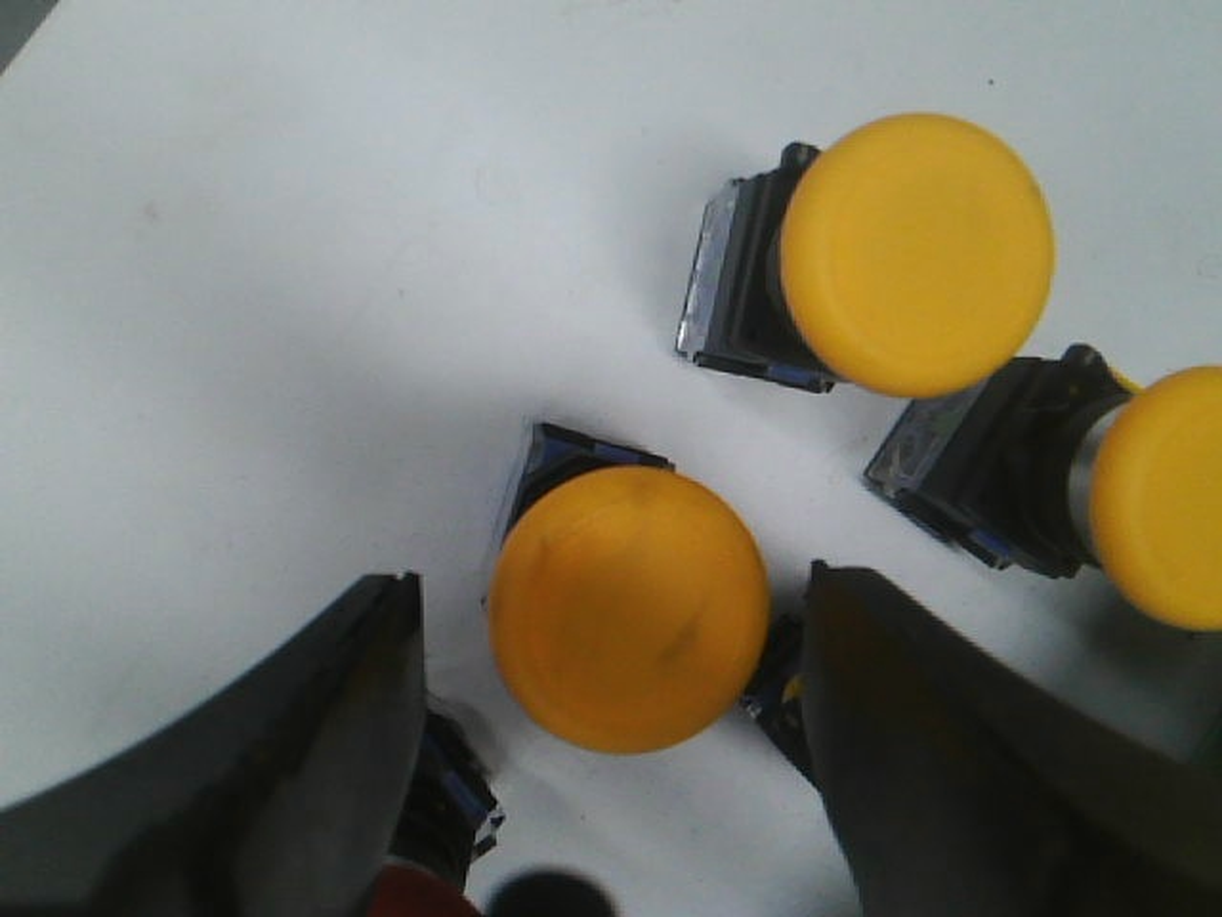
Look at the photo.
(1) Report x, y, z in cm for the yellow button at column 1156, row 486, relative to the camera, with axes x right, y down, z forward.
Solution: (7.7, 1.0, 13.4)
